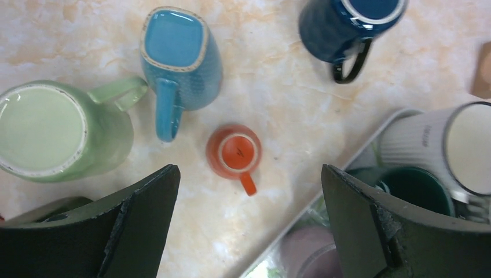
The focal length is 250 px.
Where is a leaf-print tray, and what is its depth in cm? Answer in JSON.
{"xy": [312, 215], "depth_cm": 30.4}
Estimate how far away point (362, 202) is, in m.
0.095
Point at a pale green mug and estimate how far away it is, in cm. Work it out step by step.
Pixel: (67, 127)
Opposite edges: (72, 86), (76, 178)
Size in pixels = sqrt((76 - 72)^2 + (178 - 86)^2) = 92 px
Real size ≈ 7.7 cm
Distance = focal length * real size / size in pixels = 250 * 7.7 / 92 = 20.9 cm
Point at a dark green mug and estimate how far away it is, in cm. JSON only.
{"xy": [406, 182], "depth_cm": 25.3}
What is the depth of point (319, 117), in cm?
31.6
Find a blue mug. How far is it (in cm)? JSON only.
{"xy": [179, 54], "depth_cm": 19.3}
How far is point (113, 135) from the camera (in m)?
0.233
